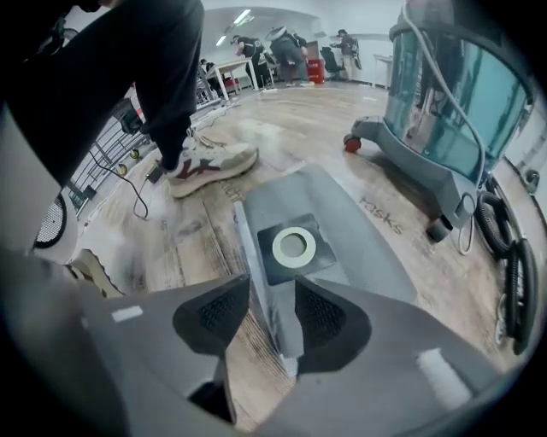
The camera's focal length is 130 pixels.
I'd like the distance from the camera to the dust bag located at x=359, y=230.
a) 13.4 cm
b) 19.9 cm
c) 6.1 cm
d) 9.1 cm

b

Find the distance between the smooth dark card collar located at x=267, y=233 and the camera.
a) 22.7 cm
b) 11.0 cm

a

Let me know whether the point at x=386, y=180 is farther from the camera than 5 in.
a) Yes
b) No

a

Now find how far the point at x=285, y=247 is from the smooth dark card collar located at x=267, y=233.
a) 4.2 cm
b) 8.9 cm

a

